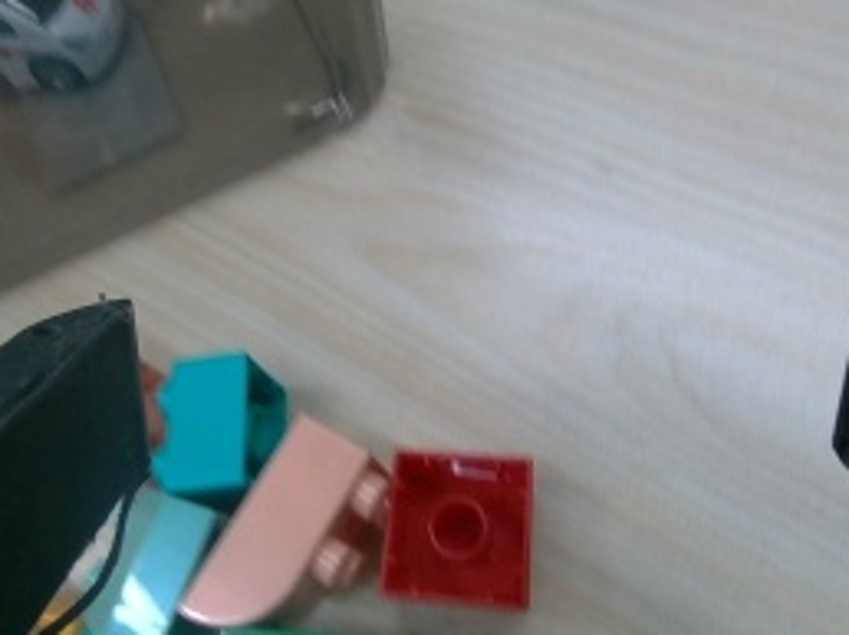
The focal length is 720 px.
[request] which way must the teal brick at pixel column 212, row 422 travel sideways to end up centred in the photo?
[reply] right
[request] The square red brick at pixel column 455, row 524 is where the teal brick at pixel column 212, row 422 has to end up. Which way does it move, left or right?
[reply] right
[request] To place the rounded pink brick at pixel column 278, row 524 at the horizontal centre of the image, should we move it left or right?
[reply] right
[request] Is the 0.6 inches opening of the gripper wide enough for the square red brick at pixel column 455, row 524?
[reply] no
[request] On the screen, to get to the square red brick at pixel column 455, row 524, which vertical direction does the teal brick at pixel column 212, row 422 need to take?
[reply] down
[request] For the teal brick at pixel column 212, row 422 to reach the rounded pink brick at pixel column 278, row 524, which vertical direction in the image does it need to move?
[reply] down
